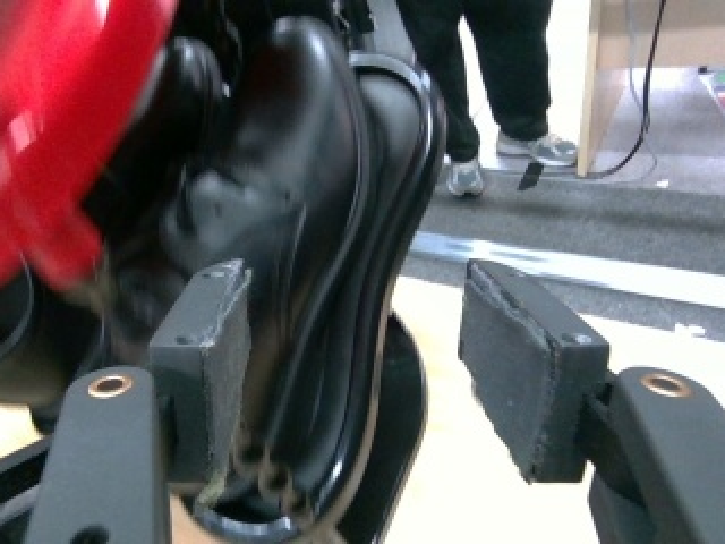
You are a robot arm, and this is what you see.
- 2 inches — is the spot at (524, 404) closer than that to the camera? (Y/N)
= N.
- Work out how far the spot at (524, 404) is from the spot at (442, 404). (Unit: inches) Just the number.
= 12.5
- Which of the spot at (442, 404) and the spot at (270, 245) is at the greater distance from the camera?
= spot at (442, 404)
